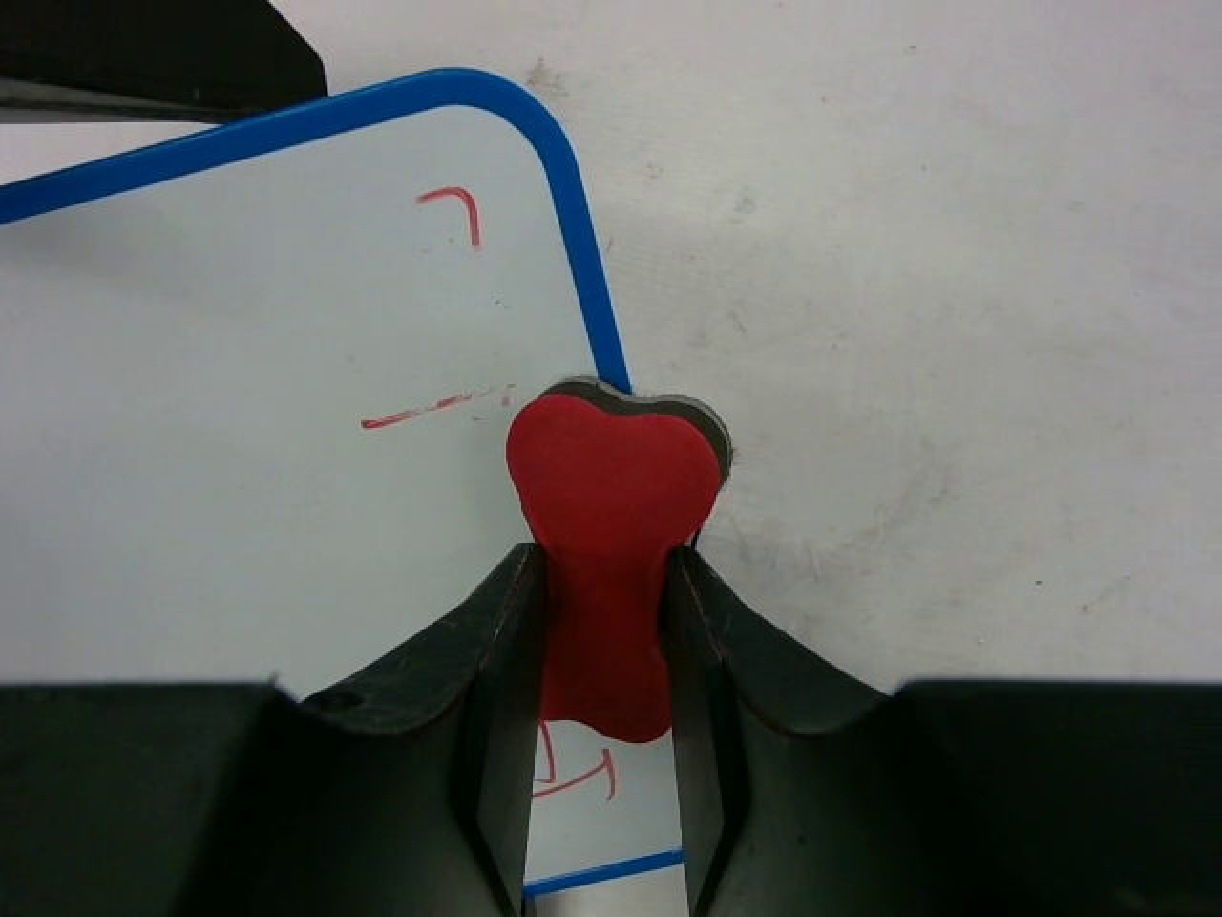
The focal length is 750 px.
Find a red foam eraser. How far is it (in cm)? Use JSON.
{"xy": [617, 478], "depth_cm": 13.2}
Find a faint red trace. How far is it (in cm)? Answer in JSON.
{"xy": [443, 191], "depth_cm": 13.2}
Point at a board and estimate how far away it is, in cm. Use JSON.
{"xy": [281, 323], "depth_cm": 13.9}
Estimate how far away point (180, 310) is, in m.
0.136
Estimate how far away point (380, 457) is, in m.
0.153
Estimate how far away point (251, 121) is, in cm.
12.6
